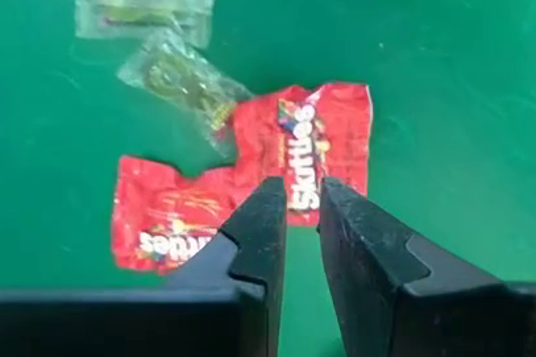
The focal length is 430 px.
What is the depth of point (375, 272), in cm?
6.6
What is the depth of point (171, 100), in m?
0.242
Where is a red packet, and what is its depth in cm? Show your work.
Position in the image: (303, 129)
Endpoints: (302, 89), (305, 225)
Span in the image = sqrt((305 - 302)**2 + (225 - 89)**2) = 136 px
Real span ~ 7.6 cm
Distance = focal length * real span / span in the image = 430 * 7.6 / 136 = 24.0 cm
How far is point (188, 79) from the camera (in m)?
0.240
